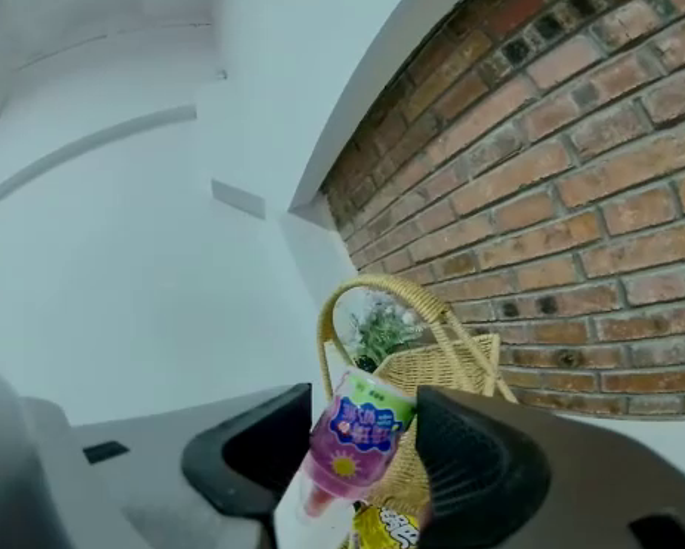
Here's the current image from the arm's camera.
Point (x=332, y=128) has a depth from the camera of 451 mm.
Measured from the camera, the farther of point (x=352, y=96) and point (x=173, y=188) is point (x=173, y=188).
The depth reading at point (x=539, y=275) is 306 mm.
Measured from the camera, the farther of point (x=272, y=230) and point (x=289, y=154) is point (x=272, y=230).
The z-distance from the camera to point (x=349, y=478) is 77 mm.
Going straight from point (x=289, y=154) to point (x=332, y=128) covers 187 mm.
